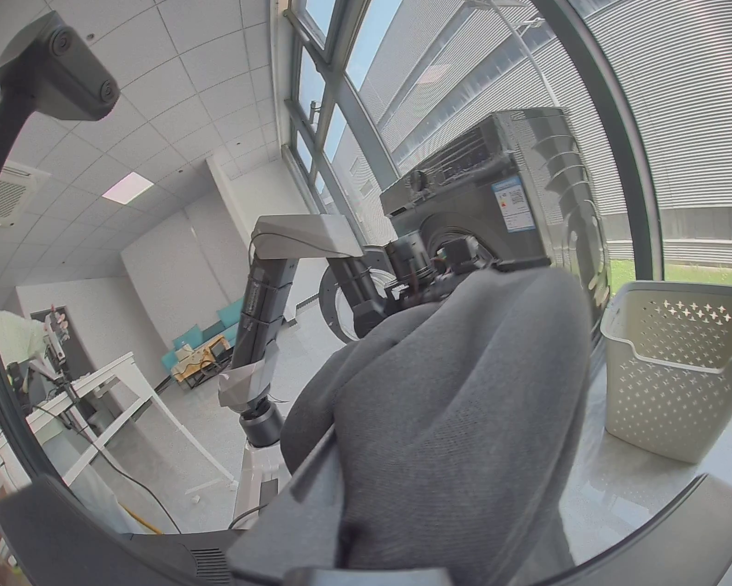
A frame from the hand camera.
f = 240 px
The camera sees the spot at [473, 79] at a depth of 0.750 m.
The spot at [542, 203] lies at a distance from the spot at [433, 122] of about 1.051 m.
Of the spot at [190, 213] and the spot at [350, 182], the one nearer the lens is the spot at [350, 182].
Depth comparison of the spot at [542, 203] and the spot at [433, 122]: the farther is the spot at [433, 122].
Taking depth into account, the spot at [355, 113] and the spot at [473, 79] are 1.111 m apart.
